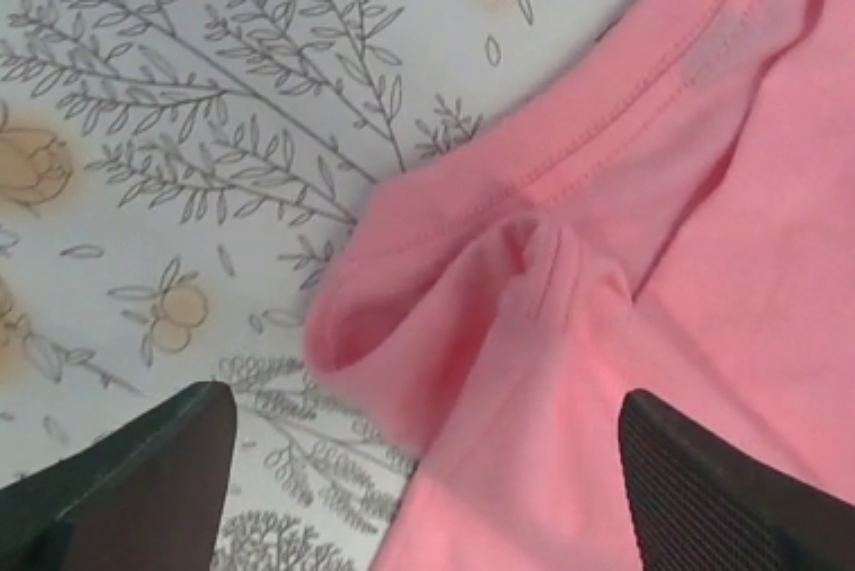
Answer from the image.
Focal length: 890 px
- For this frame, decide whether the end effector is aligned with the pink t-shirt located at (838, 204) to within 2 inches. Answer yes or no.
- No
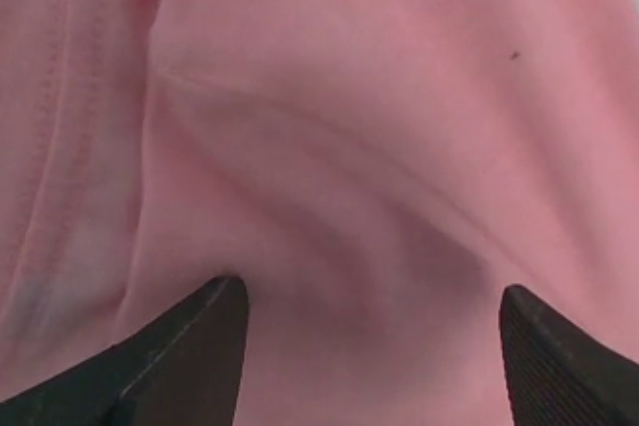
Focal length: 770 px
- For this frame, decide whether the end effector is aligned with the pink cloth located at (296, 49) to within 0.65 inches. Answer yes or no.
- No
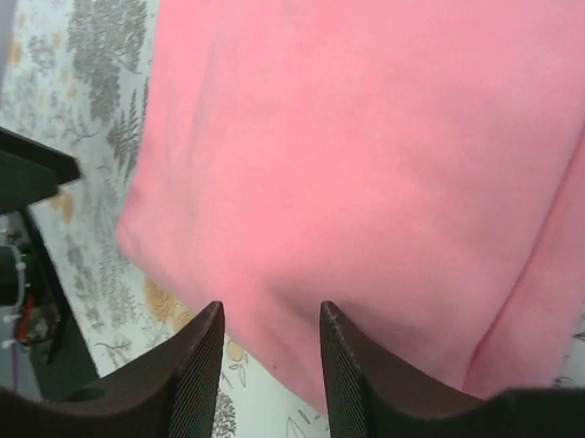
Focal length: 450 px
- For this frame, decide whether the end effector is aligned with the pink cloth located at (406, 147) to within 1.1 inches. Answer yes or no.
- No
